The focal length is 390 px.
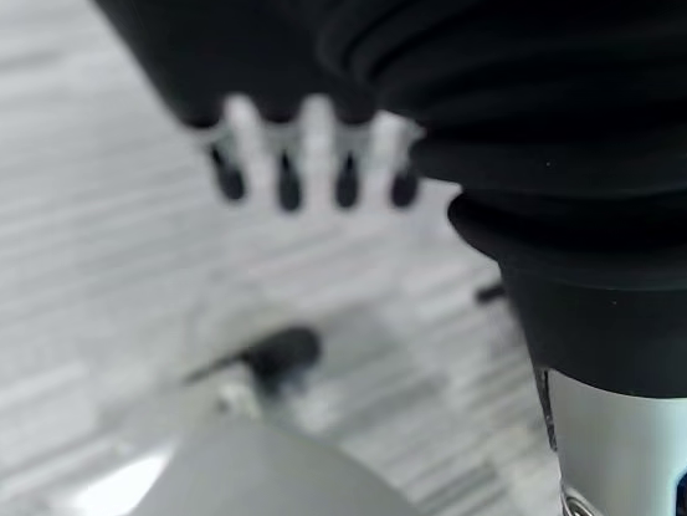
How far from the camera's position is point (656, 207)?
6.6 cm

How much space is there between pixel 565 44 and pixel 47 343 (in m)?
0.563

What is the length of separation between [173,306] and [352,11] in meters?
0.492

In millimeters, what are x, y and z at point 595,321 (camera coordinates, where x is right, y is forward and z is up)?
(54, 85, -14)

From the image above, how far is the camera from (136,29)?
0.083m

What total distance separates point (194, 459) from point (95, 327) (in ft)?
1.263

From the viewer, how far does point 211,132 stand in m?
0.120

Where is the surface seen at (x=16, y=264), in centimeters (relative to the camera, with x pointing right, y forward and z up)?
(-40.3, 47.4, -0.8)

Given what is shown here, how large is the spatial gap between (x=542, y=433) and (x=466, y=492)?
5.53 inches

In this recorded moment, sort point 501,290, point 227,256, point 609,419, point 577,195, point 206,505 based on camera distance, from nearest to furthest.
1. point 577,195
2. point 609,419
3. point 206,505
4. point 227,256
5. point 501,290

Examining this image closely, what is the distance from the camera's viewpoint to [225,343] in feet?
1.618

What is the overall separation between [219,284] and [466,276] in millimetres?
367

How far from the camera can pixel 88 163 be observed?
0.540 m

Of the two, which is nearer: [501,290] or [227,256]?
[227,256]

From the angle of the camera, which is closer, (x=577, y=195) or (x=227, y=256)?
(x=577, y=195)

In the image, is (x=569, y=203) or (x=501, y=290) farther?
(x=501, y=290)

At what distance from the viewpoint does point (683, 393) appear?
0.084m

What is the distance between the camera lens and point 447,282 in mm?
593

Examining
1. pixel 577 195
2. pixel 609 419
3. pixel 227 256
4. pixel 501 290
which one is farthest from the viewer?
pixel 501 290

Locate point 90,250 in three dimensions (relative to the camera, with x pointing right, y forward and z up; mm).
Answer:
(-328, 499, 9)

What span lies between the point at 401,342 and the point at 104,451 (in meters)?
0.382

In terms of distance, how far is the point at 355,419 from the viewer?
0.496 metres

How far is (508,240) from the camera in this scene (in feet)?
0.269
